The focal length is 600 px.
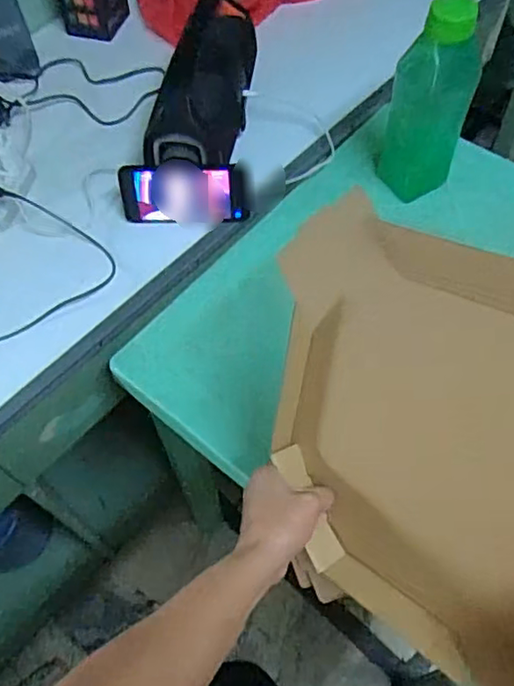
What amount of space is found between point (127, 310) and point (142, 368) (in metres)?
0.085

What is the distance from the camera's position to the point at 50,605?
1227mm

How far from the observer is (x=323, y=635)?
3.890ft

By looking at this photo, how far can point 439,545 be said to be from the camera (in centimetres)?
46.6

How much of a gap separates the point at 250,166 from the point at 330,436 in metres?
0.468

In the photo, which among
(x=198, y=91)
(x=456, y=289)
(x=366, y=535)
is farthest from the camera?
(x=198, y=91)

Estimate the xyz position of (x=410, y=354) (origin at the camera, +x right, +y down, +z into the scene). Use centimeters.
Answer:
(11.5, 0.9, 45.2)

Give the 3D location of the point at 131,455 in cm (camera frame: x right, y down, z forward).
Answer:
(-26.8, 23.9, 128.1)

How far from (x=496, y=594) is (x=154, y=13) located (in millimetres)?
1009

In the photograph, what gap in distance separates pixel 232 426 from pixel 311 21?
76.2cm

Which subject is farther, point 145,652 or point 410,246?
point 410,246

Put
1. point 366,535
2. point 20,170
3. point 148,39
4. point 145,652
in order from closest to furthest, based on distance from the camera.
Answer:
point 145,652
point 366,535
point 20,170
point 148,39

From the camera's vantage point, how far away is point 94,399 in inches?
32.06

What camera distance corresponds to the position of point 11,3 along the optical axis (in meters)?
0.918

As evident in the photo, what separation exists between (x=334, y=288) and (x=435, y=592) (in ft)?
0.825

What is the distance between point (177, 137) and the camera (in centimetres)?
76.3

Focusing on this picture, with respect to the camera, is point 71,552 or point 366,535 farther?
point 71,552

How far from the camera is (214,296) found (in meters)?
0.776

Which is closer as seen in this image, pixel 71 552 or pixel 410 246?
pixel 410 246

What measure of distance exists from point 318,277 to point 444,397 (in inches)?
5.41

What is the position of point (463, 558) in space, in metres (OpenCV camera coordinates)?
(0.155, 0.162, 0.453)

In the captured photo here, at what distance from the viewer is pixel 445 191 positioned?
2.796 ft

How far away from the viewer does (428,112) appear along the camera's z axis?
0.731 meters
